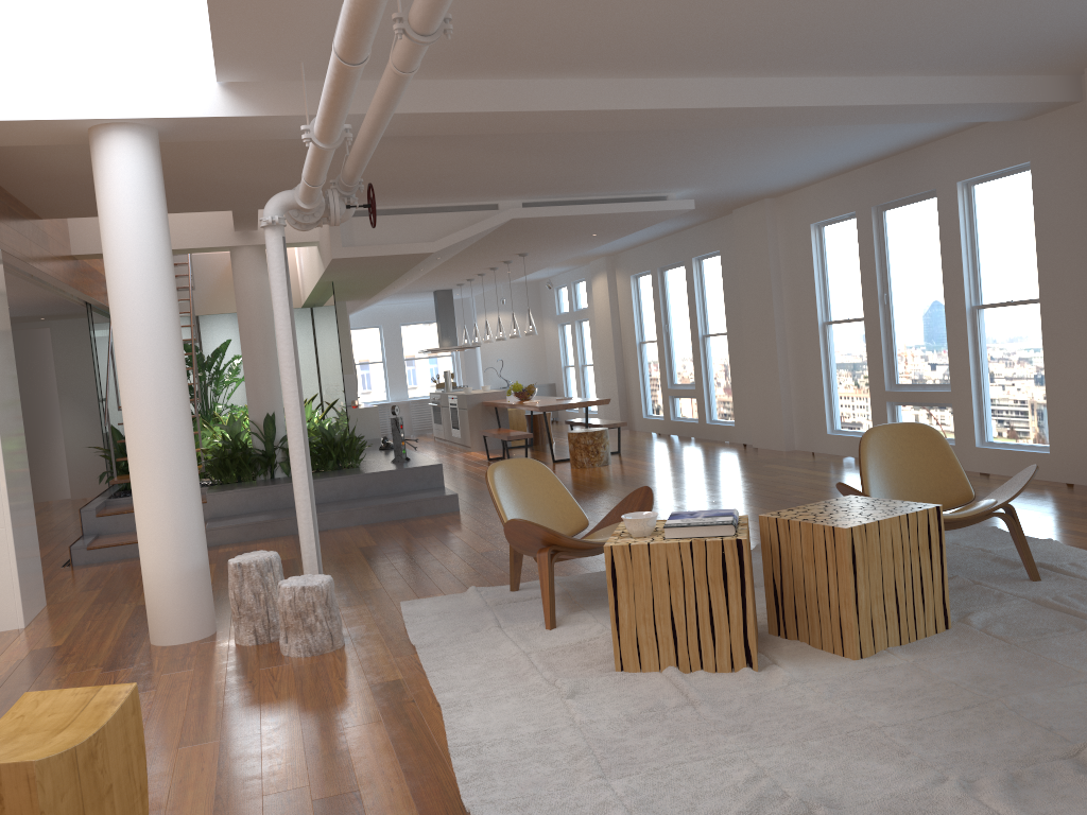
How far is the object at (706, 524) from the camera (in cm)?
380.9
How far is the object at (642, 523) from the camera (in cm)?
382.0
